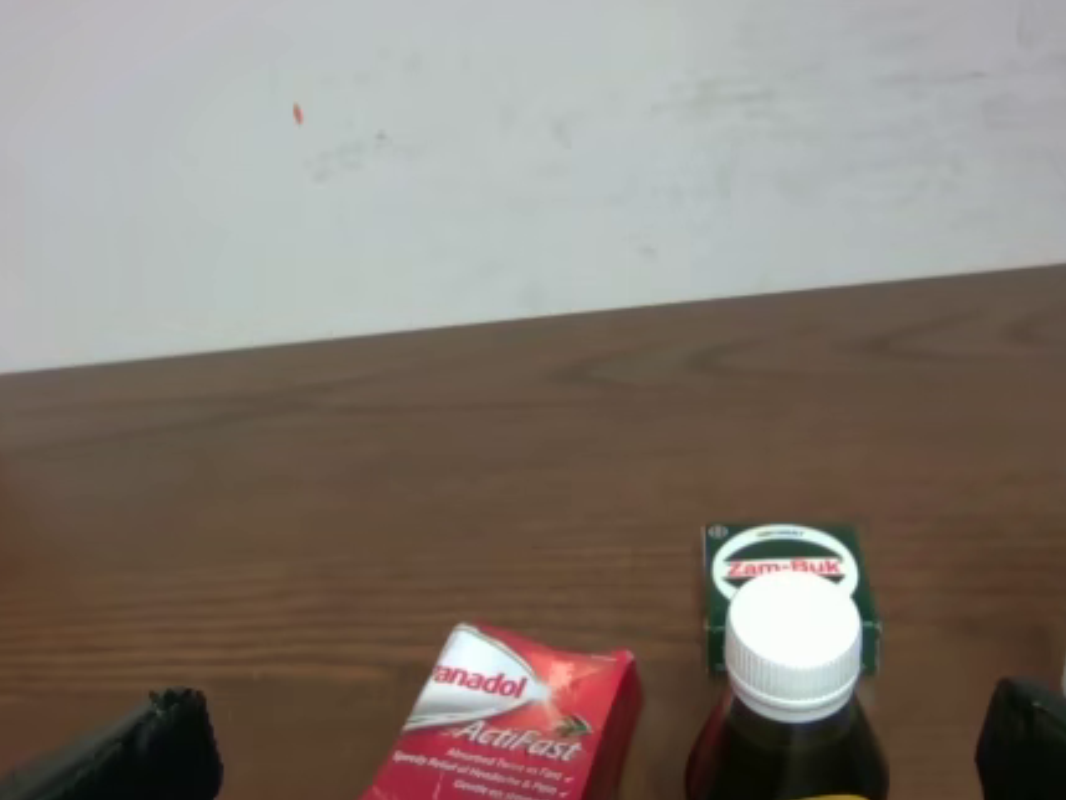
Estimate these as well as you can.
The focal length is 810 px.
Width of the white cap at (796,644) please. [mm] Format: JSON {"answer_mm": 29}
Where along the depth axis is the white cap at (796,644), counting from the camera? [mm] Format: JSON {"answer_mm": 176}
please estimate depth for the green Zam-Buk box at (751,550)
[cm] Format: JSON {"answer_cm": 32.9}
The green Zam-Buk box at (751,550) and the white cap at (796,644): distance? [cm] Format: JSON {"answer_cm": 15.4}
